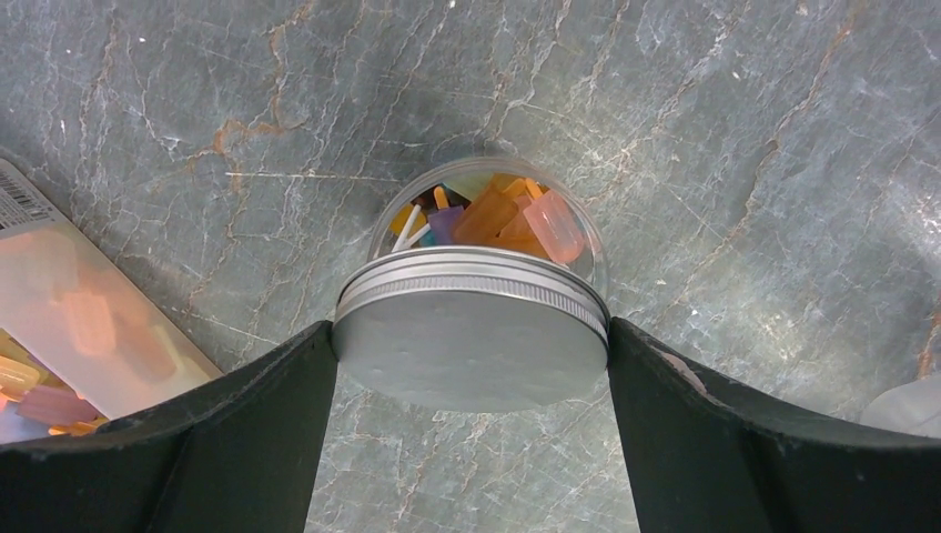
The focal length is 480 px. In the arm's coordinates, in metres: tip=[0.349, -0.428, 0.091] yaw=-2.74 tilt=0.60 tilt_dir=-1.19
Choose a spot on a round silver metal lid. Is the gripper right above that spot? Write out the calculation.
Round silver metal lid: at (472, 324)
Going straight down, the gripper lands at: (471, 328)
Error right in the image ~ 0.000 m
Error up in the image ~ 0.009 m
Image right, in the arm's axes = (cos(yaw), sin(yaw)) = (cos(-2.74), sin(-2.74)) = (-0.920, -0.391)
Image up, in the arm's axes = (-sin(yaw), cos(yaw)) = (0.391, -0.920)
Move = error right * image right + error up * image up = 0.000 * (-0.920, -0.391) + 0.009 * (0.391, -0.920) = (0.004, -0.008) m
New position = tip + move = (0.349, -0.428) + (0.004, -0.008) = (0.353, -0.436) m
Length of the move = sqrt(0.004**2 + (-0.008)**2) = 0.009 m
Lined up (within 0.02 m)? 0.009 < 0.02, so yes
